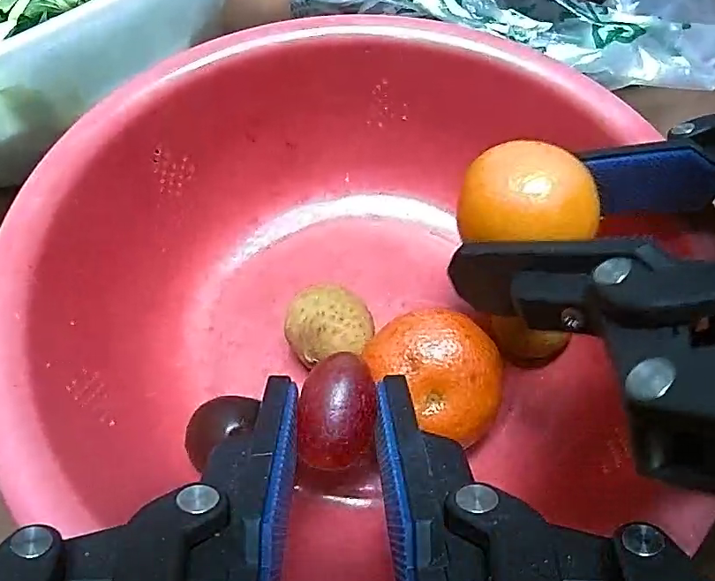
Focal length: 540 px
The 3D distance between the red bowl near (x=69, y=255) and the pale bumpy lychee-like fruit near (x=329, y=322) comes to 7.4 centimeters.
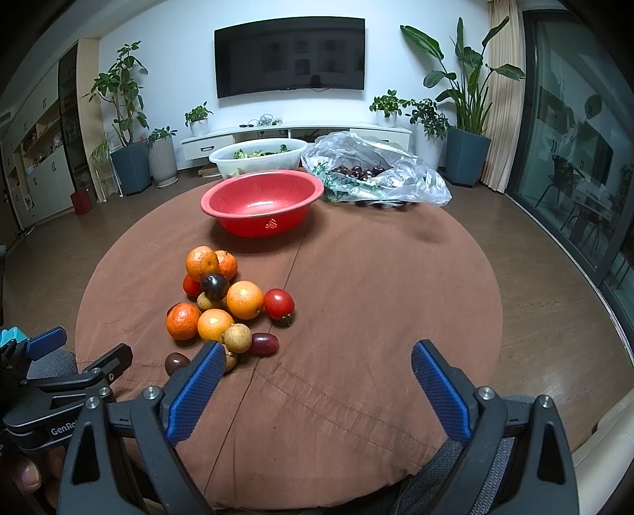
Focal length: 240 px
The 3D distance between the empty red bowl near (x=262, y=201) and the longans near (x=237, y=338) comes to 31.9 centimeters.
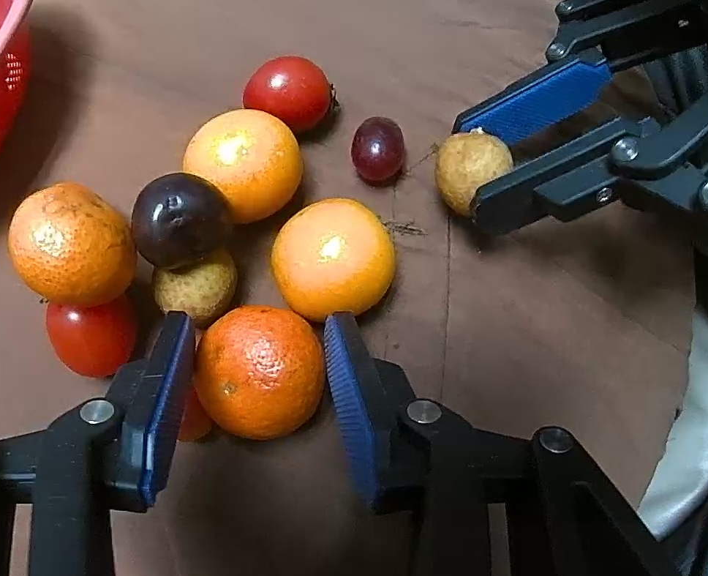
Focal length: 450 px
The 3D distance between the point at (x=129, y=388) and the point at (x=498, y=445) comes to 7.7 centimeters.
